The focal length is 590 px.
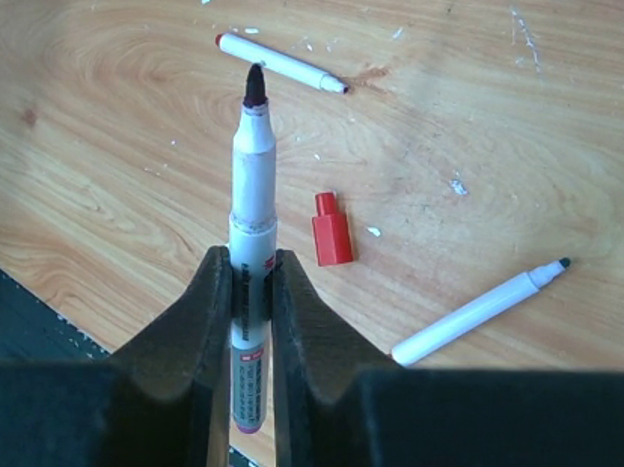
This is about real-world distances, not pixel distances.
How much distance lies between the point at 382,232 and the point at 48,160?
9.83 inches

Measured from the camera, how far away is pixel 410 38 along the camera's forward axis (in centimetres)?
26.1

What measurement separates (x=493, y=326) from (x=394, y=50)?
4.99 inches

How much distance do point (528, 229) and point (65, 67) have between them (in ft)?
1.01

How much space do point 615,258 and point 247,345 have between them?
15.5 cm

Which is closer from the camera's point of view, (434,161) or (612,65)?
(612,65)

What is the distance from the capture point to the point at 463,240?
25.4 centimetres

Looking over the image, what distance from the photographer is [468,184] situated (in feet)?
0.83

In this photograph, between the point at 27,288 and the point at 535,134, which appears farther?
the point at 27,288

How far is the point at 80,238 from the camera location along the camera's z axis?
1.228ft

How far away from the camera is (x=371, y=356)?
87 mm

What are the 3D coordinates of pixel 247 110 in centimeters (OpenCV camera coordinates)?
(-1.1, -2.1, 9.9)

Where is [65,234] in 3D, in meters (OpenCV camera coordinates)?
(-0.166, 0.001, 0.382)

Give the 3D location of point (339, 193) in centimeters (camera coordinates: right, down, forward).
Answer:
(1.3, -1.9, 28.1)

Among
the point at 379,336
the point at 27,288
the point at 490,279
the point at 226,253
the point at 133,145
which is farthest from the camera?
the point at 27,288

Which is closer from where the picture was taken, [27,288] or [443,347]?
[443,347]

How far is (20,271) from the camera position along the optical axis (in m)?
0.41

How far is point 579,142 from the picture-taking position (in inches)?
9.08

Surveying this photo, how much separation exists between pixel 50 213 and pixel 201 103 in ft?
0.49

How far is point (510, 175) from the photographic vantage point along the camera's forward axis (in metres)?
0.24

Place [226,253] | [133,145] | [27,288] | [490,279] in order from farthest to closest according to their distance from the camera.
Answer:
[27,288], [133,145], [490,279], [226,253]

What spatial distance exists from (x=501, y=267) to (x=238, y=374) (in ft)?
0.46

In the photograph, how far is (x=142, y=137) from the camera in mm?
344
